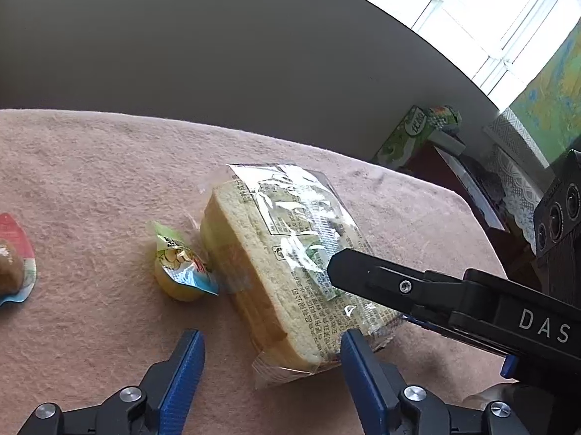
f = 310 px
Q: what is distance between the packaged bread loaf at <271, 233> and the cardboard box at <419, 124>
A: The real-world distance between the packaged bread loaf at <271, 233> and the cardboard box at <419, 124> is approximately 0.810 meters.
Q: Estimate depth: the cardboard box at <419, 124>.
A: The cardboard box at <419, 124> sits 0.731 meters from the camera.
